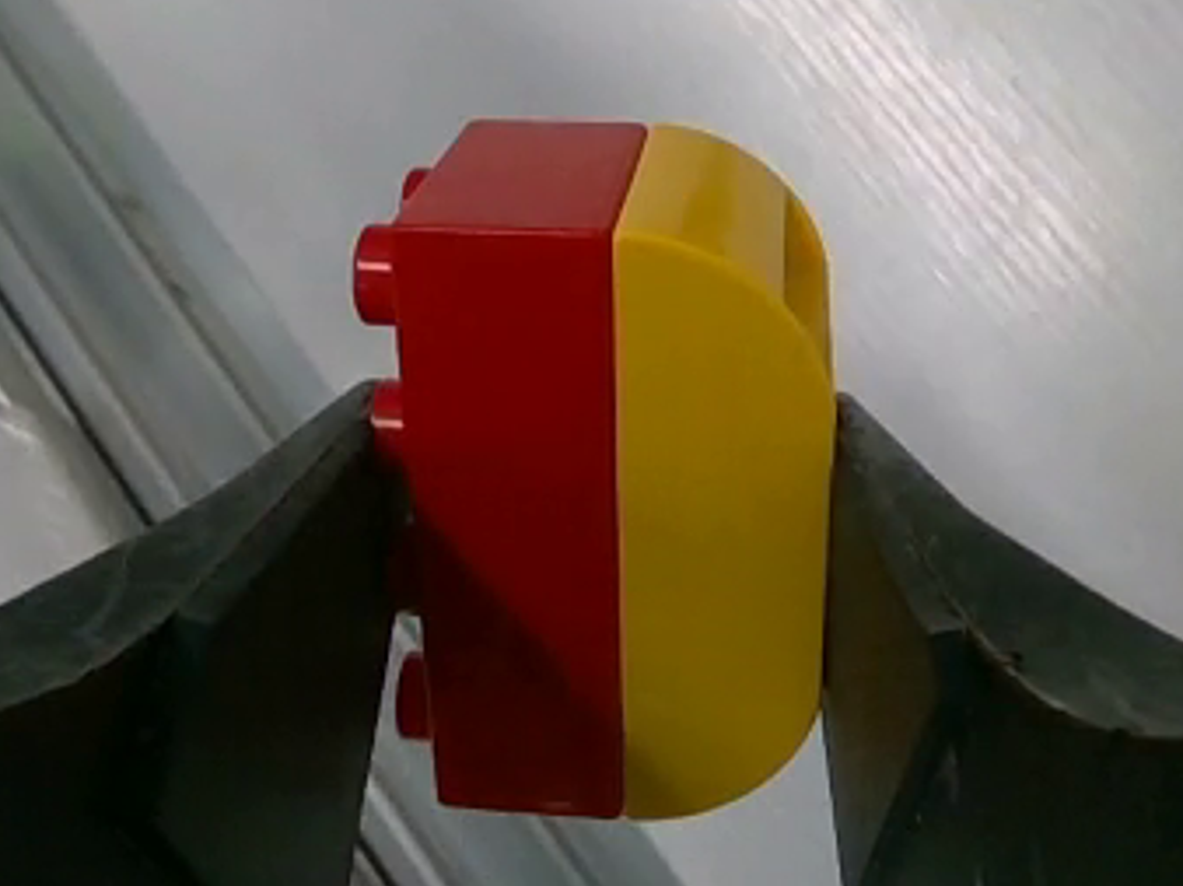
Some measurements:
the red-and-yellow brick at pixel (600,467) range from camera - 12 centimeters
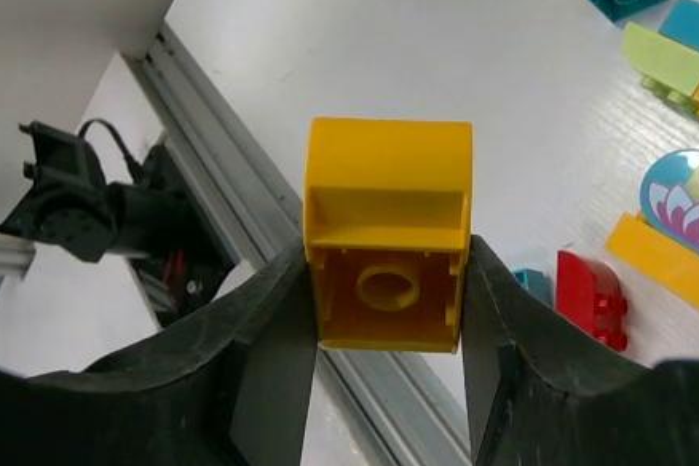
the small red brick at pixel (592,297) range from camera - 28 centimeters
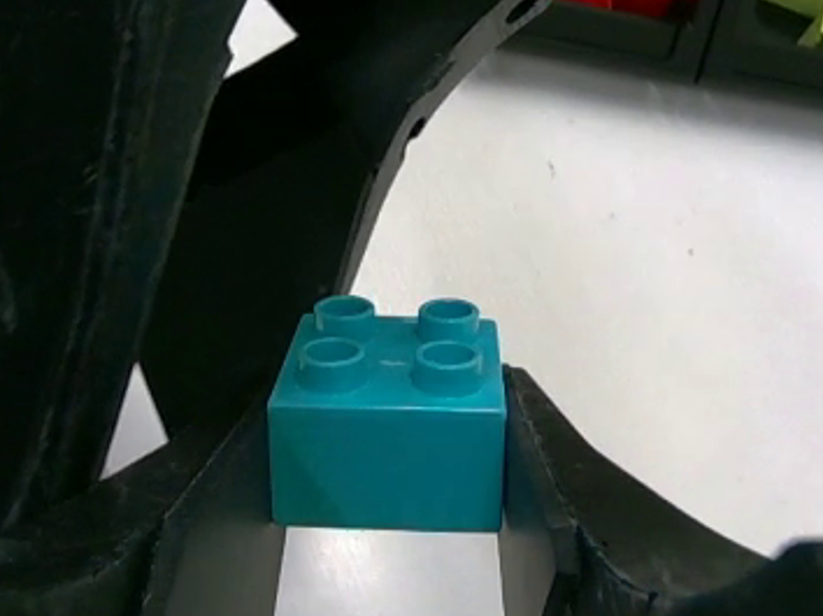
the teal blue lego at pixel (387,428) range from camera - 12 centimeters
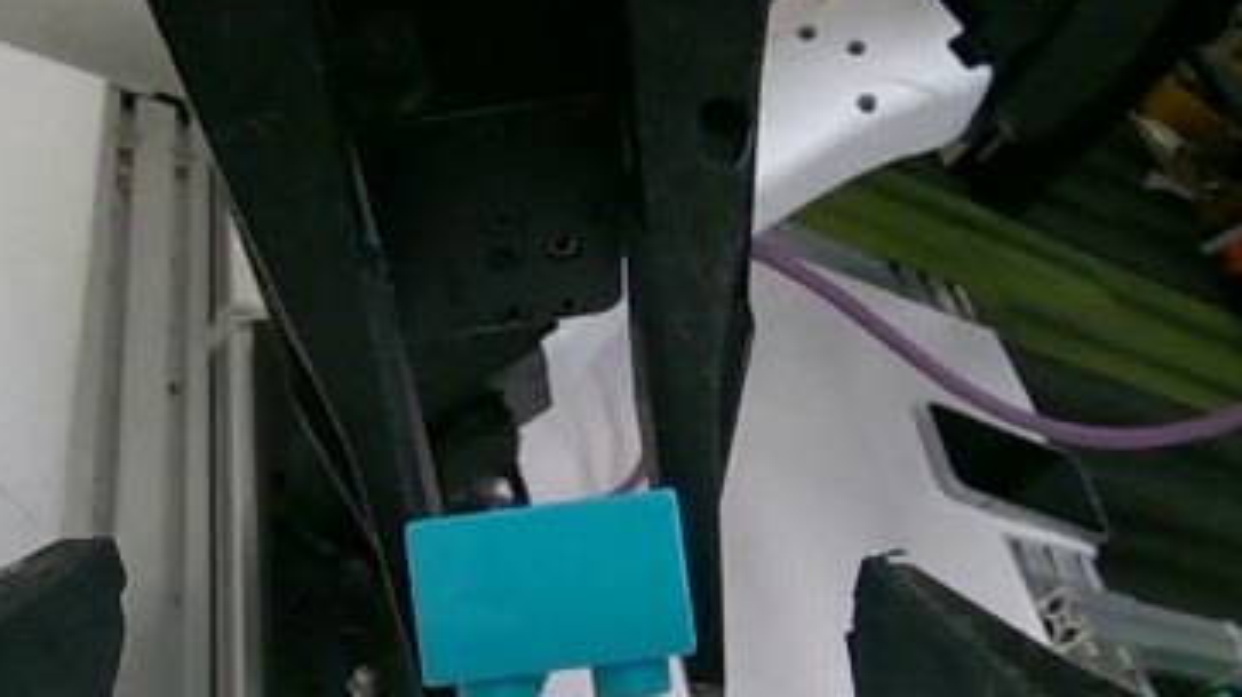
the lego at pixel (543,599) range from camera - 16 centimeters
